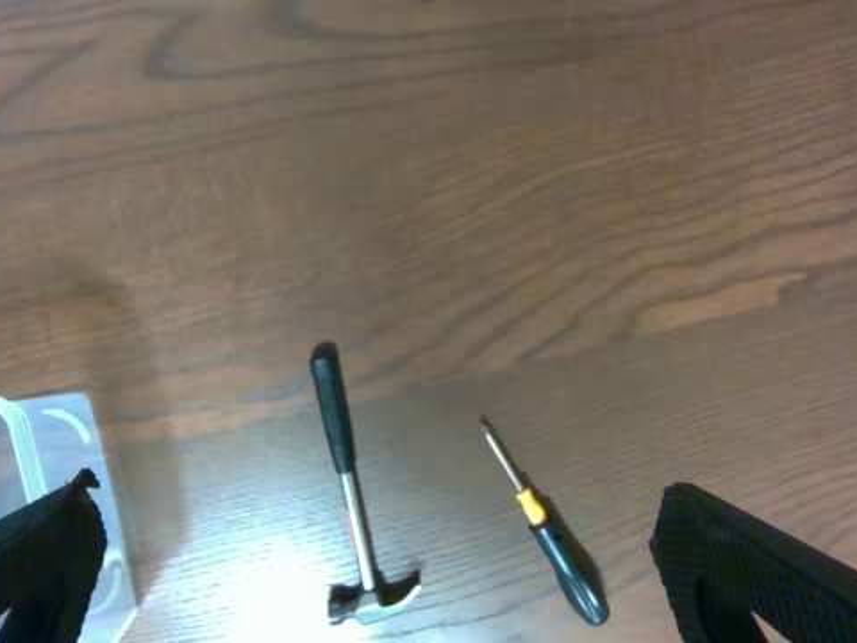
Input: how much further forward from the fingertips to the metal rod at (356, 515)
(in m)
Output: ~0.233 m
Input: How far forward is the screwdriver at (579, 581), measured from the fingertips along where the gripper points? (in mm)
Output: ~202 mm
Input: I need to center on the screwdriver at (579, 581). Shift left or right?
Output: right
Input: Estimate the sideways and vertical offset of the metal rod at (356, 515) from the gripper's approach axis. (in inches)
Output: 0.5 in left, 8.5 in down
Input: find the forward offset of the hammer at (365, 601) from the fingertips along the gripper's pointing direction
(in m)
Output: ~0.206 m
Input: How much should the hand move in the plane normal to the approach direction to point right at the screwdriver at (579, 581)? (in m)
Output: 0.134 m right, 0.243 m down
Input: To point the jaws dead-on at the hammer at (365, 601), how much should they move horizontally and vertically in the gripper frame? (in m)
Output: 0.007 m left, 0.266 m down
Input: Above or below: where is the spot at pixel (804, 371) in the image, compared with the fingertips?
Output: above
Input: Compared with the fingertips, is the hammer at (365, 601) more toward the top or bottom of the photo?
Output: bottom
